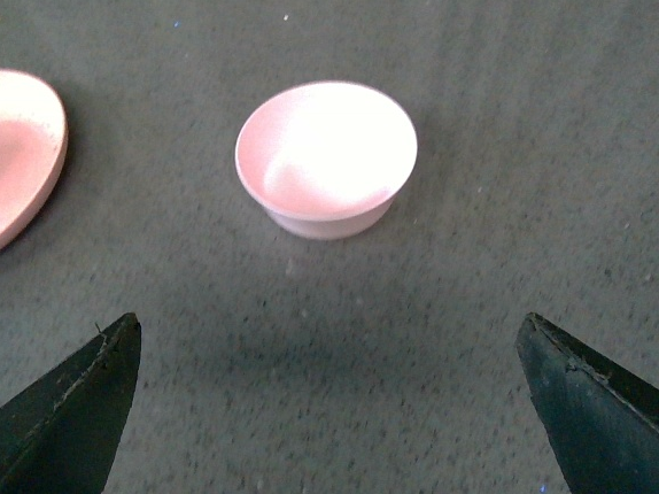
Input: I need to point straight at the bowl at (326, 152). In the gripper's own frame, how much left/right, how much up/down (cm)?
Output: right 1.8 cm, down 6.1 cm
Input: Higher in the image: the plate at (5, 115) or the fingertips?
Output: the plate at (5, 115)
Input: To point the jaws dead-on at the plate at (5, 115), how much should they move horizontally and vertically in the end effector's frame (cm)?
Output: left 27.6 cm, down 5.4 cm
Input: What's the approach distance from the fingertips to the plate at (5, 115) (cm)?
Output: about 33.8 cm
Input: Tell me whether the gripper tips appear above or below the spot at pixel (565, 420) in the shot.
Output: above
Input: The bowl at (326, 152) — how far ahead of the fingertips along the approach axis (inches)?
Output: about 10.3 in
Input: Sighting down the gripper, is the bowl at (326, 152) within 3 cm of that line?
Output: no
